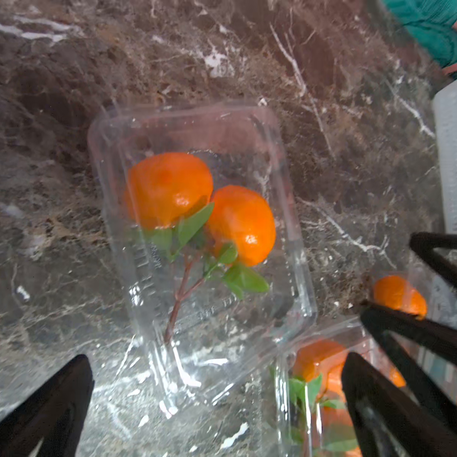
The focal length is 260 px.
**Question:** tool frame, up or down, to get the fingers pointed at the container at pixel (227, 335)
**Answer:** Down

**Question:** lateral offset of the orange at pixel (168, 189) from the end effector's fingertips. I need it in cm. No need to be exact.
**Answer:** Left by 3 centimetres

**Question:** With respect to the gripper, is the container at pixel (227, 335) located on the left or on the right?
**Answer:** Right

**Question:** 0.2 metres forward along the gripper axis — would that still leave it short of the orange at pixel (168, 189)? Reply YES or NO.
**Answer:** NO

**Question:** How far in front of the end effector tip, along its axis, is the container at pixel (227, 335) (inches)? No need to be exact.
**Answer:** 4 inches

